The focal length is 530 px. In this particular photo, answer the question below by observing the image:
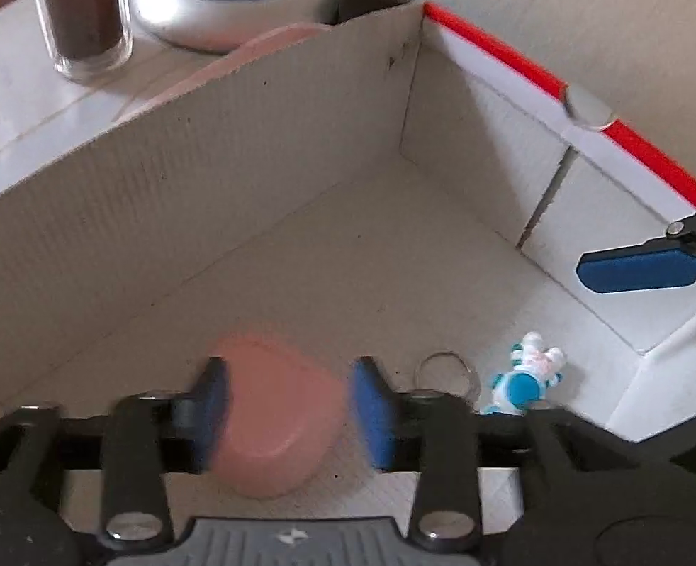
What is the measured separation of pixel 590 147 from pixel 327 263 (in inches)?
5.67

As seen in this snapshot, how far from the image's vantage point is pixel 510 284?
28.7cm

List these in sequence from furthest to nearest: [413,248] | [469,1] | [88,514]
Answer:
[469,1]
[413,248]
[88,514]

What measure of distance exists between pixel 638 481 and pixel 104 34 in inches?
14.42

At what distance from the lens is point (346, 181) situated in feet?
0.996

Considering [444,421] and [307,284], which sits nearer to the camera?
[444,421]

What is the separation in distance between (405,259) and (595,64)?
1.098 feet

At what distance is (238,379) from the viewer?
0.706 feet

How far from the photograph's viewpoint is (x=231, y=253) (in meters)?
0.269

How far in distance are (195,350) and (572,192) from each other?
0.198m

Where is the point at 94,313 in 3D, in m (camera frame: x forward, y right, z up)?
(0.217, -0.111, -0.015)

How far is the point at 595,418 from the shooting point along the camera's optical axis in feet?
0.822

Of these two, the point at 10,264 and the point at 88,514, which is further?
the point at 88,514

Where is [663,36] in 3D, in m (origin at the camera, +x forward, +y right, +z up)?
(0.384, 0.293, 0.213)

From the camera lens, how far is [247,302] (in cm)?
25.7

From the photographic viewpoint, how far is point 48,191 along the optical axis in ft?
0.524

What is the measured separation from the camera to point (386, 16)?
23.3 centimetres

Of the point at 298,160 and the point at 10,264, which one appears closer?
the point at 10,264

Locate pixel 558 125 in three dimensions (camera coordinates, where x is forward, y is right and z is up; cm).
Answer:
(22.9, 10.0, 7.2)

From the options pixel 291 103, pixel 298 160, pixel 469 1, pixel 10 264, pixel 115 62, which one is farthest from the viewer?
pixel 469 1

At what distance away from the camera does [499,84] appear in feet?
0.792

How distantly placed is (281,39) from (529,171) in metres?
0.193

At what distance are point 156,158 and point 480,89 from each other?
16.2 cm
